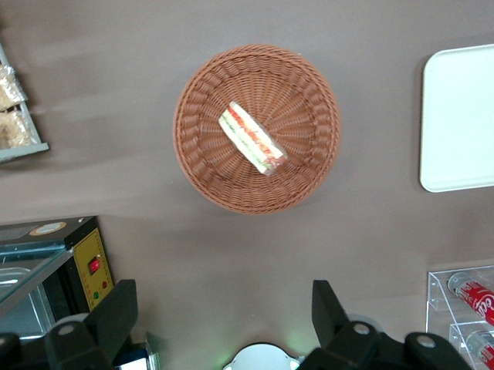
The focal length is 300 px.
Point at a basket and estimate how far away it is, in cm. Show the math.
Pixel: (301, 108)
Endpoints: (257, 45), (257, 213)
Span in pixels = 213 - 45 = 168 px
True span: about 29.2 cm
Distance from the camera = focal length * true span / span in pixels = 300 * 29.2 / 168 = 52.1 cm
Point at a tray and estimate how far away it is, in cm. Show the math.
Pixel: (458, 117)
Endpoints: (456, 48), (456, 190)
Span in pixels = 190 - 48 = 142 px
True span: about 26.7 cm
Distance from the camera = focal length * true span / span in pixels = 300 * 26.7 / 142 = 56.4 cm
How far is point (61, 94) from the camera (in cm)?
55.9
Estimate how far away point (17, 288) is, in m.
0.413
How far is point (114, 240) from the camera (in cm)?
64.0
